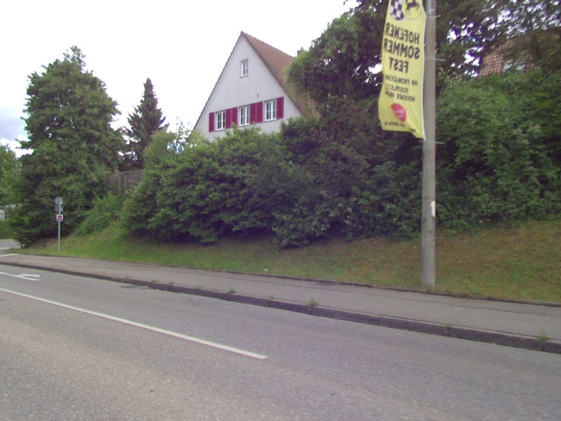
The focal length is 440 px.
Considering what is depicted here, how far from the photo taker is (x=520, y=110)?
1127 centimetres

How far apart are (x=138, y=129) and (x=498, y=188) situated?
29704mm

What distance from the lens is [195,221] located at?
54.1ft

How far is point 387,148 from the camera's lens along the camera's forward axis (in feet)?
46.4

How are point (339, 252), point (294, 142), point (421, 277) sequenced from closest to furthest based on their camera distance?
point (421, 277)
point (339, 252)
point (294, 142)

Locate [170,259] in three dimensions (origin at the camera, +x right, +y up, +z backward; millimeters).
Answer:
(-4002, -1724, -15717)

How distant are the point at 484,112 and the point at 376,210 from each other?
3.64 meters

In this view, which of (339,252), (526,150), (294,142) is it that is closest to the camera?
(526,150)

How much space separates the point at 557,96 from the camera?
1138 cm

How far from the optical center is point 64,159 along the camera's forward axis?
2543cm

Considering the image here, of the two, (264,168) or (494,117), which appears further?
(264,168)

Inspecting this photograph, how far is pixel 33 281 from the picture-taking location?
12.2 metres

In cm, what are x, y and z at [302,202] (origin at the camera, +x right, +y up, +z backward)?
(67, 24, -1353)

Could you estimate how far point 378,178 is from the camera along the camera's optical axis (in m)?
14.6

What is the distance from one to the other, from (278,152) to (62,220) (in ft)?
44.6

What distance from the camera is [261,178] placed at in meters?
15.4

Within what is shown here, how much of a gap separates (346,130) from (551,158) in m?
5.84

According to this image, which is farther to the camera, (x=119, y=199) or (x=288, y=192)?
(x=119, y=199)

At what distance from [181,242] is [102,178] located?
431 inches

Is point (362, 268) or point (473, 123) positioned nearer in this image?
point (473, 123)

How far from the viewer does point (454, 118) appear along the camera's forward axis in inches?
442

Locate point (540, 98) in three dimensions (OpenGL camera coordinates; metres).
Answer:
(6.53, 2.73, -11.41)

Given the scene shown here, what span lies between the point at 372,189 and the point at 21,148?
24.7 metres
